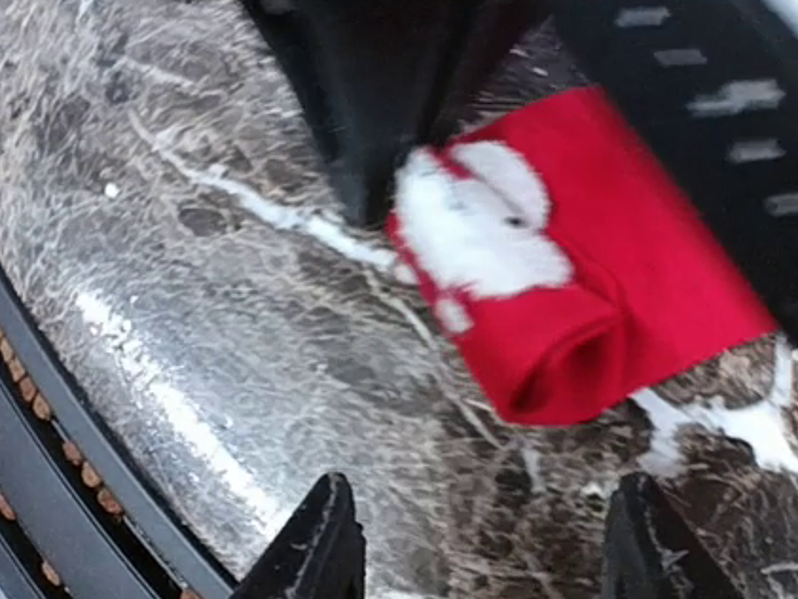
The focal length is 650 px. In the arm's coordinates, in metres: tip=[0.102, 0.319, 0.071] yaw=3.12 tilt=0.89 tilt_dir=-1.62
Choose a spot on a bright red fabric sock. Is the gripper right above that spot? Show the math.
Bright red fabric sock: at (552, 256)
Going straight down, the gripper lands at: (477, 459)
Gap right in the image ≈ 0.013 m
Gap up in the image ≈ 0.038 m
Image right, in the arm's axes = (cos(yaw), sin(yaw)) = (cos(3.12), sin(3.12)) = (-1.000, 0.022)
Image up, in the arm's axes = (-sin(yaw), cos(yaw)) = (-0.022, -1.000)
Move = gap right × image right + gap up × image up = 0.013 × (-1.000, 0.022) + 0.038 × (-0.022, -1.000) = (-0.014, -0.038) m
Target = tip + move = (0.102, 0.319) + (-0.014, -0.038) = (0.088, 0.281) m
Length of the move = √((-0.014)² + (-0.038)²) = 0.040 m
Lined up (within 0.02 m)? 0.040 ≥ 0.02, so no
